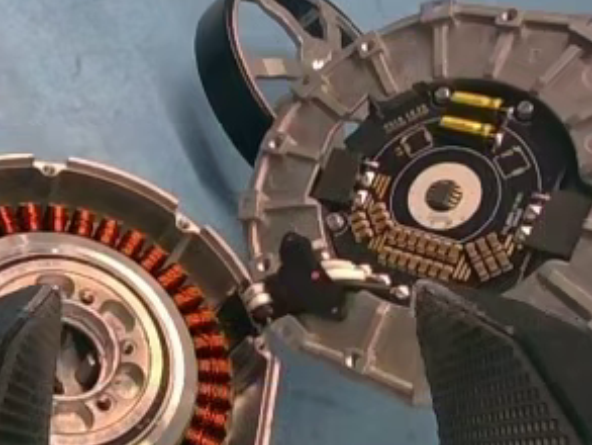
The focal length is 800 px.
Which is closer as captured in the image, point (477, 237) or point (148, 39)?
point (477, 237)

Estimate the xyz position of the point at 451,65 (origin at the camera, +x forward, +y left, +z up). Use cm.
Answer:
(19.7, -3.6, 3.7)

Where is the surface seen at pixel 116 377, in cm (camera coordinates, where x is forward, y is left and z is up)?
(17.2, 3.9, -3.4)

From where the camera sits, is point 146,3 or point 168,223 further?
point 146,3

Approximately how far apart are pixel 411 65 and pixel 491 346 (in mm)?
122

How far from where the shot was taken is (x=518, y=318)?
3.66 inches

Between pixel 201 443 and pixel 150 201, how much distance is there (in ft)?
0.200

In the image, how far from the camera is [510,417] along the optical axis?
0.087 meters

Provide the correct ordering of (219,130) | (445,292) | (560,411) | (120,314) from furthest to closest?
(219,130) → (120,314) → (445,292) → (560,411)

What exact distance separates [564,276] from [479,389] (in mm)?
81

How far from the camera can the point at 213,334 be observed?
19.2 centimetres

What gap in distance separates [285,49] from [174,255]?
127 mm

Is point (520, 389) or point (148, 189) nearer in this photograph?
point (520, 389)

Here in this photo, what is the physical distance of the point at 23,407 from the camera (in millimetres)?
81

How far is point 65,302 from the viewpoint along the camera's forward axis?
172mm

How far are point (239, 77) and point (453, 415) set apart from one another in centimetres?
14.8

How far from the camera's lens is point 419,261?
18.5cm

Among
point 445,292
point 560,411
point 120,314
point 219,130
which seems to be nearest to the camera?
point 560,411

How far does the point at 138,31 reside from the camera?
273mm

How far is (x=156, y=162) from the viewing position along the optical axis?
24.4cm

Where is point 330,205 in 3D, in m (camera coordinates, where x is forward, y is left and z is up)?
(0.200, -0.008, 0.004)

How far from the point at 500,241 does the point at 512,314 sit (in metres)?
0.088

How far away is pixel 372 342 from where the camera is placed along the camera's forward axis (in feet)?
0.581
